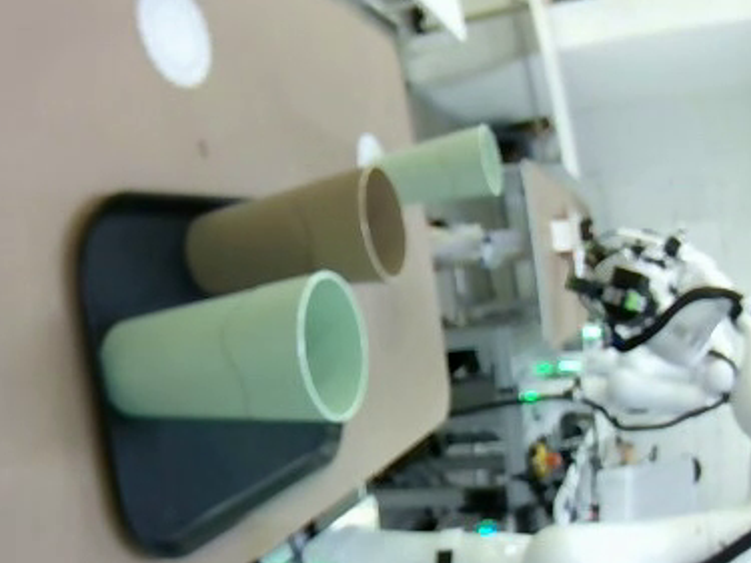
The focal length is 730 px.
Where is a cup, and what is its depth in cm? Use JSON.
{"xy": [277, 351], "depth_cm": 38.9}
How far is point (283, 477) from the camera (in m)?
0.655
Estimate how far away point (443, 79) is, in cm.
354.8
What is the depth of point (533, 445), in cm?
225.4
